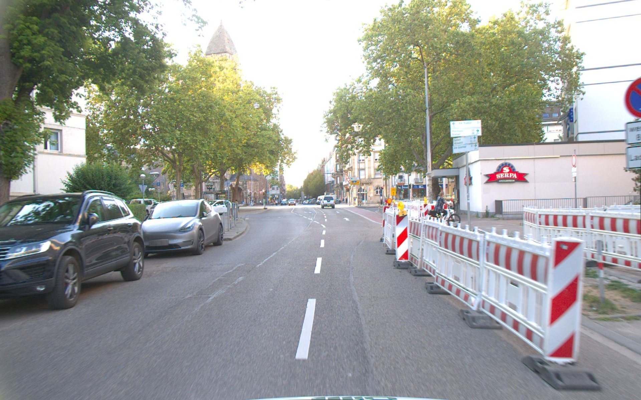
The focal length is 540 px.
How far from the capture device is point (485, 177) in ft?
113

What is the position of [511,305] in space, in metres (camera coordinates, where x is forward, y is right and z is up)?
(6.25, 2.15, -1.21)

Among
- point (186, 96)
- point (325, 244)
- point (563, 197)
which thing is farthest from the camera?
point (186, 96)

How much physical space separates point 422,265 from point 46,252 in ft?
23.3

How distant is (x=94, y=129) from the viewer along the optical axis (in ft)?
184

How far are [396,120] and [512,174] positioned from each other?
12.9 meters

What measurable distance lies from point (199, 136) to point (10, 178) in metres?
44.3

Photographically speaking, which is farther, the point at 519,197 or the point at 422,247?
the point at 519,197

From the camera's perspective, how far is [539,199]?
34.1 meters

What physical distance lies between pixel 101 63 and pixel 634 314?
634 inches

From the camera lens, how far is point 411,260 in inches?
484

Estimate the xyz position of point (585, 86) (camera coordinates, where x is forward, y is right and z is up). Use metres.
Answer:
(49.44, 23.83, 9.69)

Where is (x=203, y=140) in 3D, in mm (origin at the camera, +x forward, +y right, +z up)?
(57439, -12986, 5773)

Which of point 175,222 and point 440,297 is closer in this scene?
point 440,297

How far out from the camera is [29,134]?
15015 millimetres

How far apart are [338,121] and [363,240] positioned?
30.4m

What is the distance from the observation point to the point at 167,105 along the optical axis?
54.7 metres

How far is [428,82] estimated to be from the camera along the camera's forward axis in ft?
148

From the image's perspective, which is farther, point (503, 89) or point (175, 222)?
point (503, 89)

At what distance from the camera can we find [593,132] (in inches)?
1938

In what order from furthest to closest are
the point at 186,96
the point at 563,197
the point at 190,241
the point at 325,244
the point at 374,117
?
the point at 186,96 → the point at 374,117 → the point at 563,197 → the point at 325,244 → the point at 190,241

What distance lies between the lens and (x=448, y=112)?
3961cm

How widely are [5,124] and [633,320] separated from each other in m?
14.9
